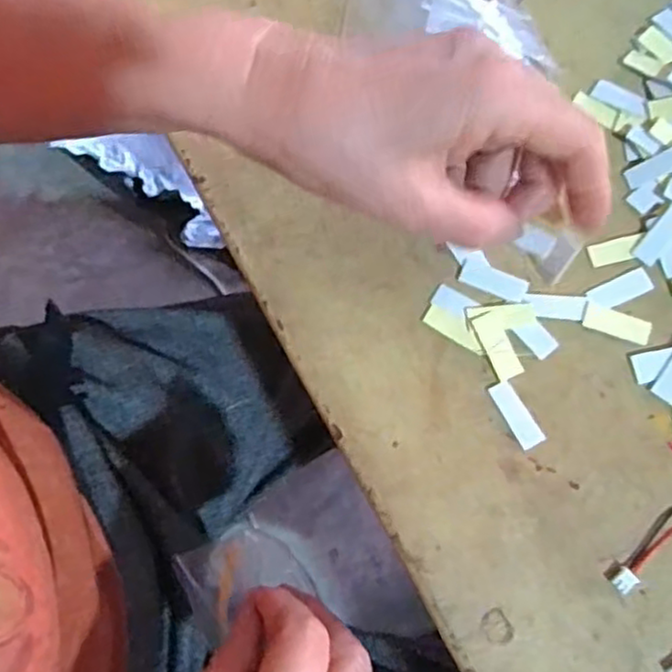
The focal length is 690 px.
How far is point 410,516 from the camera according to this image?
0.270 m

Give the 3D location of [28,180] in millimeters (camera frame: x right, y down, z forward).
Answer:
(-483, -244, 1091)

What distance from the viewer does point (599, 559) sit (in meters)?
0.268

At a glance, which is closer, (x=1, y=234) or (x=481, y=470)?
(x=481, y=470)

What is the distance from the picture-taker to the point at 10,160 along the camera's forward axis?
1.089 m

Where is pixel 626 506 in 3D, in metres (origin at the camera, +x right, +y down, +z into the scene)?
(0.114, 0.067, 0.273)

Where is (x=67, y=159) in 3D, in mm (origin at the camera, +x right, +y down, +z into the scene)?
(-420, -276, 1087)

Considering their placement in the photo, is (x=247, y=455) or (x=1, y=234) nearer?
(x=247, y=455)

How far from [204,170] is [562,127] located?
0.499 feet

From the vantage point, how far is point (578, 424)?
0.281 m

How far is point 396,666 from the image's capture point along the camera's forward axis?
49.1cm

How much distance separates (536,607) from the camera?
26.2cm

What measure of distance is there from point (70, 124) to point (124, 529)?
210mm

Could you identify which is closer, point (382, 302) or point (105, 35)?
point (105, 35)

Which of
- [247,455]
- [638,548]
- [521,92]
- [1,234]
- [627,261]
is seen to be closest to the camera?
[521,92]

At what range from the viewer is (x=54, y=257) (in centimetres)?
107.8

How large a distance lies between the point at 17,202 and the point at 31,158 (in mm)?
72

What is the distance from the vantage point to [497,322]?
11.36 inches

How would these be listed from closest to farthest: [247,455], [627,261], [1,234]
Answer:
[627,261]
[247,455]
[1,234]

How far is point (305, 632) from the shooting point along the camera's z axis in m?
0.248

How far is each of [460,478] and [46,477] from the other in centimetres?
19.5

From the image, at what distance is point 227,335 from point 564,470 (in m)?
0.279

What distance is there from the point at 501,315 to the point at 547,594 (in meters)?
0.110
